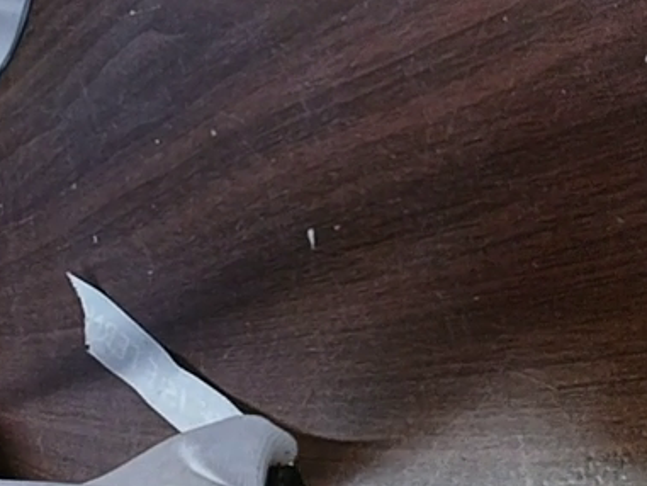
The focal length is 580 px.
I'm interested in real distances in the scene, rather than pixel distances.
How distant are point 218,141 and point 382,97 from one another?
0.059 m

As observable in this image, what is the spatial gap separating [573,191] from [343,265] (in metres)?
0.062

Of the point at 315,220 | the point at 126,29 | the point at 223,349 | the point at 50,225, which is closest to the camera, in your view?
the point at 315,220

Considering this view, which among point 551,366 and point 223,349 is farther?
point 223,349

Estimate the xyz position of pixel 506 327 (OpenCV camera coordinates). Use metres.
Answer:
(0.042, 0.019, 0.126)

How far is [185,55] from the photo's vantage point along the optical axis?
0.183m

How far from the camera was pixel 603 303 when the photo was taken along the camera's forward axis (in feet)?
0.372

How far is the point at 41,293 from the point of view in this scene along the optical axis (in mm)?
247

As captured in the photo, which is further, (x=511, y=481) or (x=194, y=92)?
(x=194, y=92)

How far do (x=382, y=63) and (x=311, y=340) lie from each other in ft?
0.250

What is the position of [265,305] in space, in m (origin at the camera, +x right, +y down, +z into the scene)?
(-0.017, 0.018, 0.167)

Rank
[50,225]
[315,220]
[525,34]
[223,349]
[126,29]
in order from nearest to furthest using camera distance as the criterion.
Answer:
[525,34], [315,220], [223,349], [126,29], [50,225]

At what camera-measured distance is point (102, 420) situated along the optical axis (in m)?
0.221

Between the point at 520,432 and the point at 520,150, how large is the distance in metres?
0.064

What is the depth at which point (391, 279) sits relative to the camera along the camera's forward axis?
0.143 m

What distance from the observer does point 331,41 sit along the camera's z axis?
15.0 centimetres

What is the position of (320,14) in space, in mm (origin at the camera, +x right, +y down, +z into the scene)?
(0, -63, 151)

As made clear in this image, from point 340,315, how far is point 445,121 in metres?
0.057

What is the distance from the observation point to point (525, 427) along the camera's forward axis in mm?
124

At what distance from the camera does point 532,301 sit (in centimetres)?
12.3

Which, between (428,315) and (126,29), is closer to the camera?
(428,315)

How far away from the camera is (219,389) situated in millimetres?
179

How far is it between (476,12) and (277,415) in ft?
0.402
